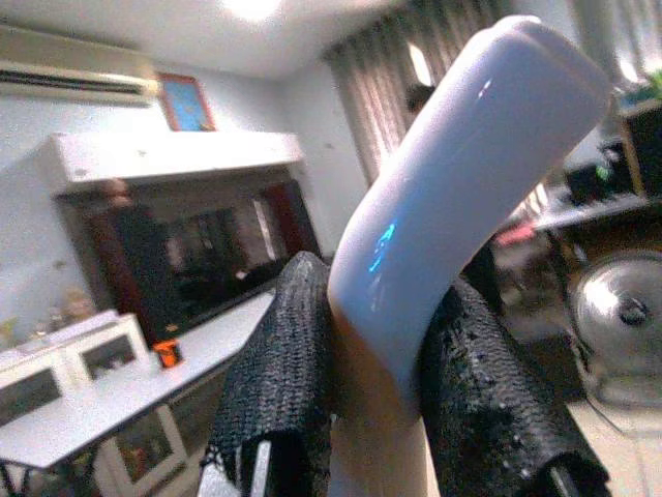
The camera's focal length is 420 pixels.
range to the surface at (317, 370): 2.4in.
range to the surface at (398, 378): 3.0in.
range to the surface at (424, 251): 2.8in.
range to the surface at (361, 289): 2.9in.
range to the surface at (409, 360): 2.9in.
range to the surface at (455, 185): 2.7in.
